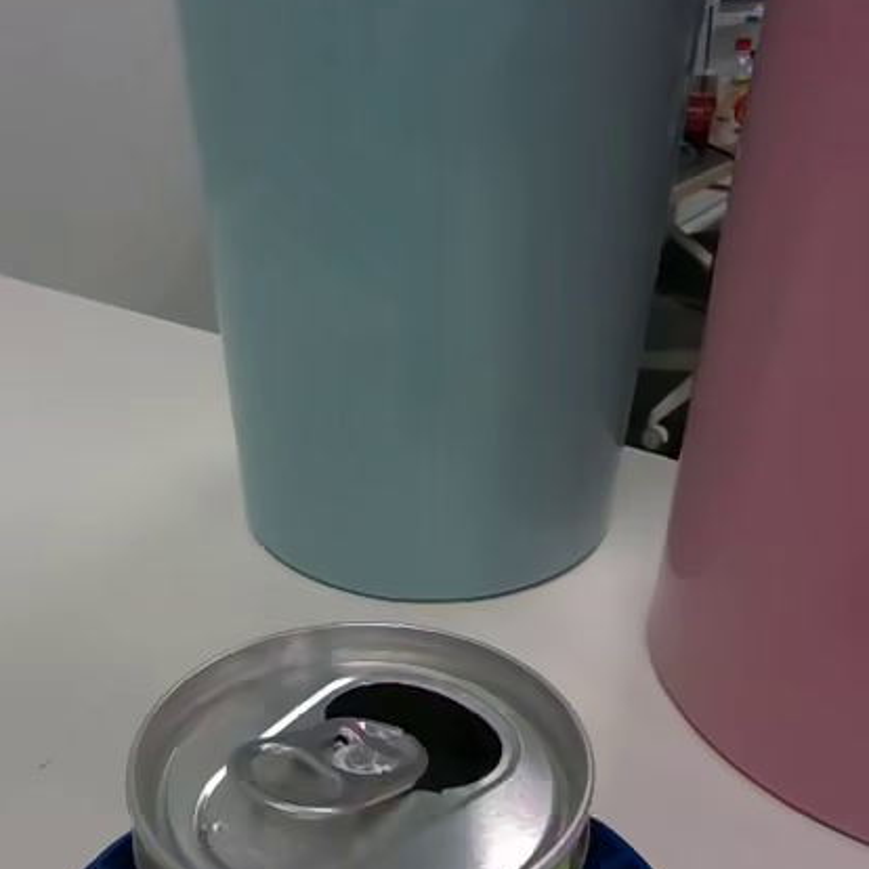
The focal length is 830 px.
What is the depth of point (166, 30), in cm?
139.4
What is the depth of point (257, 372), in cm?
26.2
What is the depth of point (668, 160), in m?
0.231
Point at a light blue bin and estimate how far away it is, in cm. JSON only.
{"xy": [437, 183], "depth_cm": 20.5}
